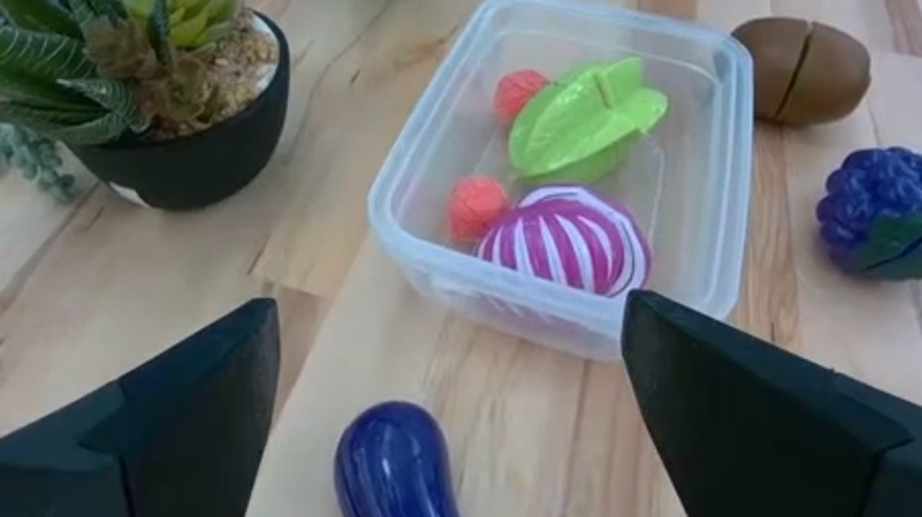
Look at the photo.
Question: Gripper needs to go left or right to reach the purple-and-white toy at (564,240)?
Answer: Easy: right.

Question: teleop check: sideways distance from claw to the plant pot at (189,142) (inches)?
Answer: About 3.3 in to the left, I think.

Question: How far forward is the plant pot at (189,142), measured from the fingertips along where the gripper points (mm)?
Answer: 143 mm along the approach axis.

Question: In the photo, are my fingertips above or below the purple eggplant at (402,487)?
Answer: The fingertips appear above the purple eggplant at (402,487) in the photo.

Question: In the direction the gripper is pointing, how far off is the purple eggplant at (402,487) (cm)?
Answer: Close to 5.1 cm.

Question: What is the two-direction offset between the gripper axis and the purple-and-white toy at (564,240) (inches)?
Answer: It's 2.0 in to the right and 1.2 in down in the gripper's frame.

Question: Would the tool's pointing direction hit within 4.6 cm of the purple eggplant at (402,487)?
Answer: Nope

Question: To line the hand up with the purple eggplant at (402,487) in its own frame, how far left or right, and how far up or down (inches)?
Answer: The alignment correction needed for the purple eggplant at (402,487) in the end effector's frame is 0.2 in to the left and 3.2 in down.

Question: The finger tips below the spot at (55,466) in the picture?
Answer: Nope.

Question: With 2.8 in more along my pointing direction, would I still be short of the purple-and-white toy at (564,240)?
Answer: Yep

